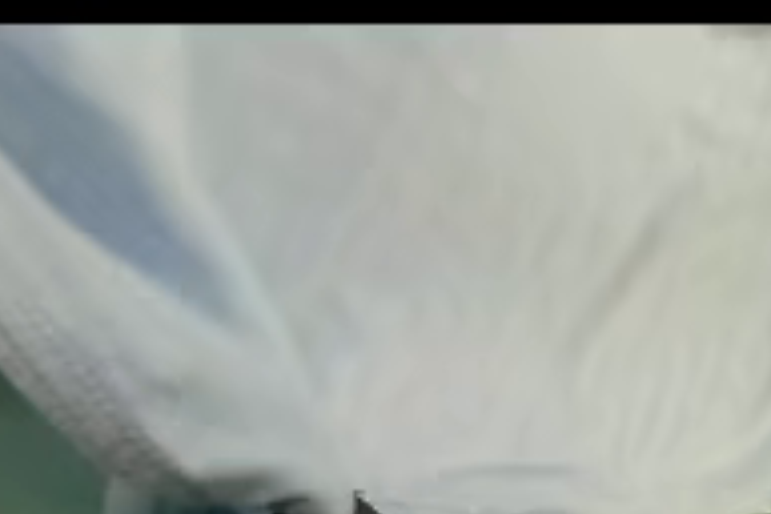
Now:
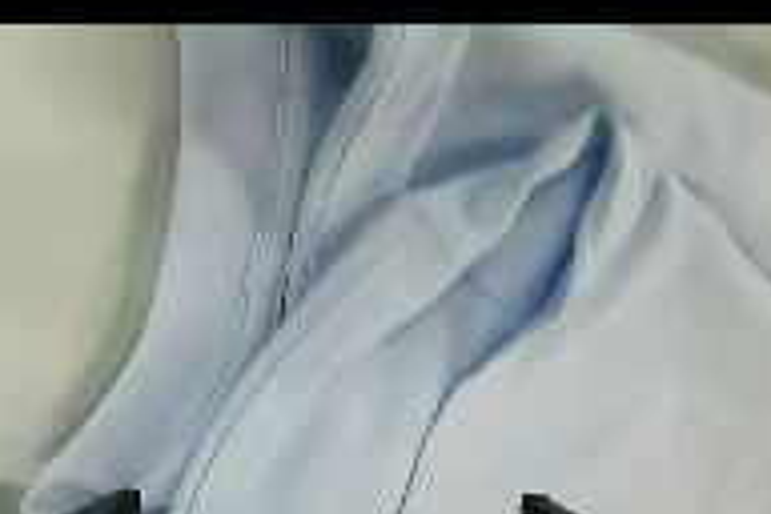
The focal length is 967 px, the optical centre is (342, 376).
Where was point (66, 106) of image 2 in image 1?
out of view
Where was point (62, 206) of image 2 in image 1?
out of view
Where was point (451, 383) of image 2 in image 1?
out of view
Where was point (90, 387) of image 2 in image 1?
out of view
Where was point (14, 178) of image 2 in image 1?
out of view
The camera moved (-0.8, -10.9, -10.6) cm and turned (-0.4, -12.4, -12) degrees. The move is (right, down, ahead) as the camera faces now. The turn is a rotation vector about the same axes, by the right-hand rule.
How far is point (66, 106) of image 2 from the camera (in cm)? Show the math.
Match in image 1: out of view, so can't triangulate
Depth ≈ 19.9 cm
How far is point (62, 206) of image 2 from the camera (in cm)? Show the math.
Match in image 1: out of view, so can't triangulate
Depth ≈ 20.7 cm
